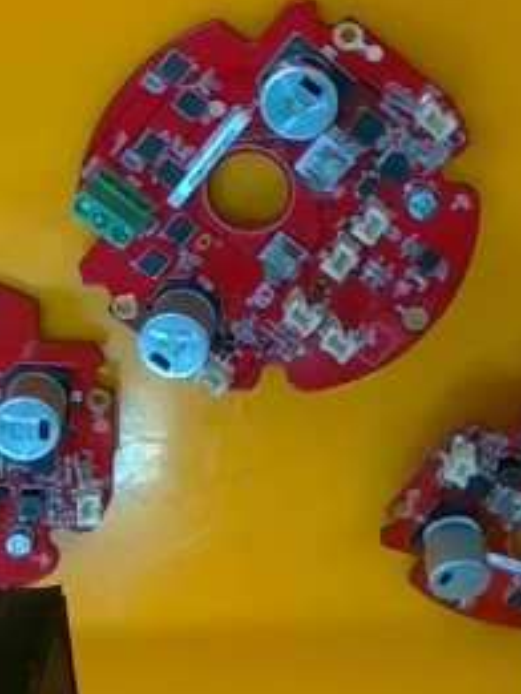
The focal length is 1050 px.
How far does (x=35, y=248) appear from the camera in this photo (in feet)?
0.83

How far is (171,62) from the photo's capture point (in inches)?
8.95

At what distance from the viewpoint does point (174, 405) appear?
28.0cm

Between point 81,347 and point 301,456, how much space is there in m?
0.07

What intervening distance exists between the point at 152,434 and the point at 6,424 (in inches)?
1.76

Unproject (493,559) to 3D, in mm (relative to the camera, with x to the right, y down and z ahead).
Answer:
(64, 57, 301)

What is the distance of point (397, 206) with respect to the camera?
0.24 m

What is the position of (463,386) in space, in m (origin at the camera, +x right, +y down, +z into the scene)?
(0.053, 0.010, 0.280)

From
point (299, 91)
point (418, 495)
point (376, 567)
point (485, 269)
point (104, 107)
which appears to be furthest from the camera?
point (376, 567)

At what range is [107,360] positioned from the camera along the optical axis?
27.1 cm

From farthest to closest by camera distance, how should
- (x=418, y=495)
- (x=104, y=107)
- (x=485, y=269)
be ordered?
(x=418, y=495) → (x=485, y=269) → (x=104, y=107)

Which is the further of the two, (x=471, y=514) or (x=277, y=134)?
(x=471, y=514)

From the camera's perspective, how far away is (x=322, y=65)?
0.22 m

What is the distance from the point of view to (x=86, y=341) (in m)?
0.27

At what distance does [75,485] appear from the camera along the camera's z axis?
27.8 cm

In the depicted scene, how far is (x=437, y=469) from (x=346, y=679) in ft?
0.28

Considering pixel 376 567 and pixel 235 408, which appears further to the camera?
pixel 376 567

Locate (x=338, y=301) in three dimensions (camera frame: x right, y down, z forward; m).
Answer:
(0.019, -0.011, 0.250)

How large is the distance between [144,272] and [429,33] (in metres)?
0.09

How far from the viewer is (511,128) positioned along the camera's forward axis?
9.50 inches

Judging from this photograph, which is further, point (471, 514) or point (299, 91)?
point (471, 514)

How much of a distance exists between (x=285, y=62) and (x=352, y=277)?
0.05m

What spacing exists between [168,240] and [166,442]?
0.06 metres
